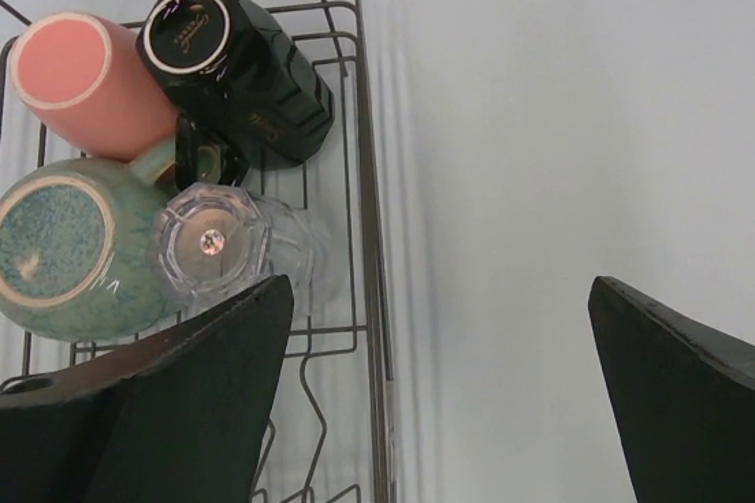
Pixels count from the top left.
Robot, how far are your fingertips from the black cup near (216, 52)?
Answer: 18.8 centimeters.
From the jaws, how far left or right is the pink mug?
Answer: Left by 19.2 centimeters.
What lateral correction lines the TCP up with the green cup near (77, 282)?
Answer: Left by 19.0 centimeters.
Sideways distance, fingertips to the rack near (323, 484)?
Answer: Left by 7.8 centimeters.
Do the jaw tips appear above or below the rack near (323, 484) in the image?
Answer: Above.
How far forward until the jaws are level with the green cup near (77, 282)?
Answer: 7.0 centimeters.
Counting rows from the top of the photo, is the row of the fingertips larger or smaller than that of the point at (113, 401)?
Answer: Smaller.
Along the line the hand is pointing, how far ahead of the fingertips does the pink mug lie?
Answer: 15.9 centimeters.
